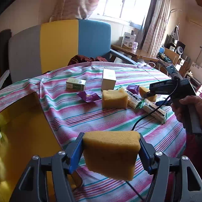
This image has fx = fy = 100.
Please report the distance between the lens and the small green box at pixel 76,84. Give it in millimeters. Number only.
315
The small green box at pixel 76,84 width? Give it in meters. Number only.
0.041
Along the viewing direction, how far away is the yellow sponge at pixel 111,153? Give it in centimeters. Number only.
9.2
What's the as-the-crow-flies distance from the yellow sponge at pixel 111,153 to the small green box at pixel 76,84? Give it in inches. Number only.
11.3
